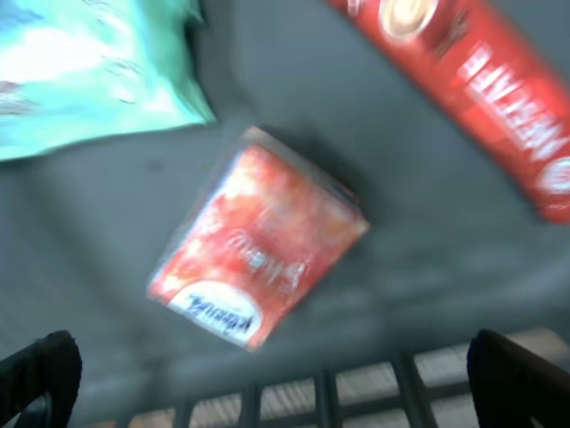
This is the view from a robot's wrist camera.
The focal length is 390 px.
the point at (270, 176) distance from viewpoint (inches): 5.1
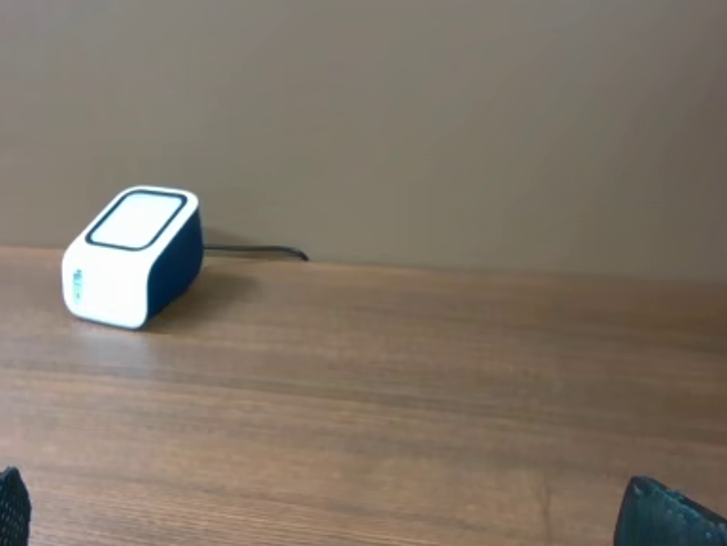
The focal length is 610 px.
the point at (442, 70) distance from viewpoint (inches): 21.7
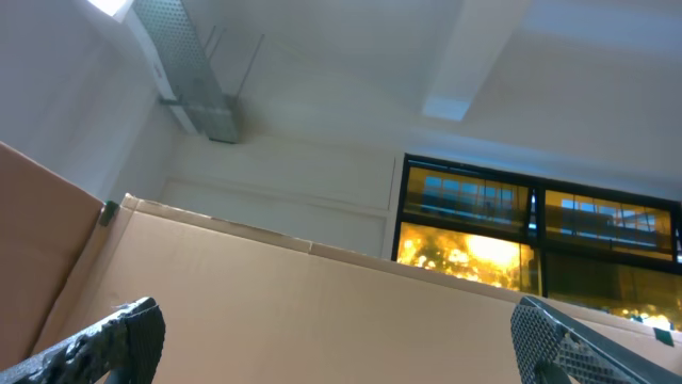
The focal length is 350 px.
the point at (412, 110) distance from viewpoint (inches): 97.3
